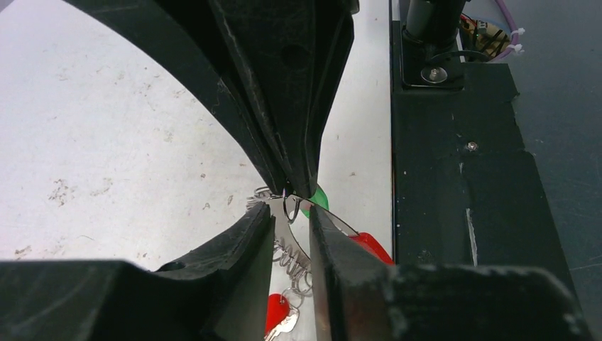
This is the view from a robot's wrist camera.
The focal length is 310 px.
**Robot gripper question: is the plain silver key @ (285, 327) within 20 centimeters of the fingertips in a straight line?
[A] Yes
[B] No**
[A]

**The red-tagged key @ (279, 307) left of the jaws?
[A] Yes
[B] No**
[A]

